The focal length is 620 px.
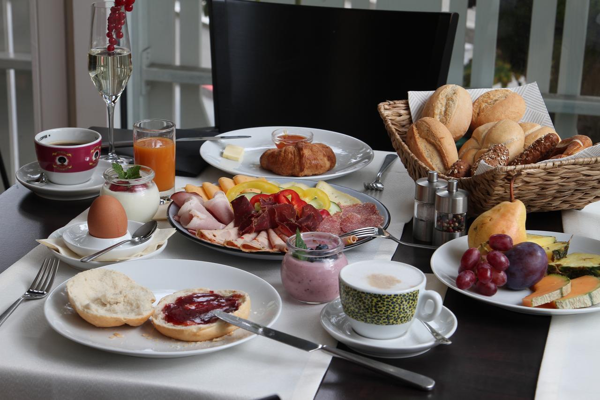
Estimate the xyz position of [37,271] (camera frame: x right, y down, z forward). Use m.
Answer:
(-0.42, 0.12, 1.00)

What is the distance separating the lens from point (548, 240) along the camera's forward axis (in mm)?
1061

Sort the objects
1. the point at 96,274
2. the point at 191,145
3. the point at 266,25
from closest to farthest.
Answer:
the point at 96,274 < the point at 191,145 < the point at 266,25

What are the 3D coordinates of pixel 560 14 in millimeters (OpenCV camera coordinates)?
(1156, -822, 2760)

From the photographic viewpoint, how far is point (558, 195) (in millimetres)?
1229

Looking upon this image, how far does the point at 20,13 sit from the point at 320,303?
2.84 metres

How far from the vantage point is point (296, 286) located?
3.00 ft

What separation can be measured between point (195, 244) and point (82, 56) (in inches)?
86.6

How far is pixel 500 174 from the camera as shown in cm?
111

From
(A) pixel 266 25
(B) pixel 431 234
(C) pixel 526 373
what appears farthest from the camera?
(A) pixel 266 25

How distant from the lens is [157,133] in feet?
4.51

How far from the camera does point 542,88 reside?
2.89m

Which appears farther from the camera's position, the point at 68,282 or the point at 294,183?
the point at 294,183

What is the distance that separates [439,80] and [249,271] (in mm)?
1309

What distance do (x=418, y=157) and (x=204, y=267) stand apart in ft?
1.90

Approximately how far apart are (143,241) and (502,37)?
89.9 inches

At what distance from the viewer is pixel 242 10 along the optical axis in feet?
7.15

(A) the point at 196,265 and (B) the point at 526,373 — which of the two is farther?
(A) the point at 196,265

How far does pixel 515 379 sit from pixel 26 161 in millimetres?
3326

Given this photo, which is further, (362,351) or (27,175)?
(27,175)

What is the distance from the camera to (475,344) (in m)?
0.82

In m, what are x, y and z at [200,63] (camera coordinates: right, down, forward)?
(-0.51, -0.70, 3.21)

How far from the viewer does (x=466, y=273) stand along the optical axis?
3.04ft
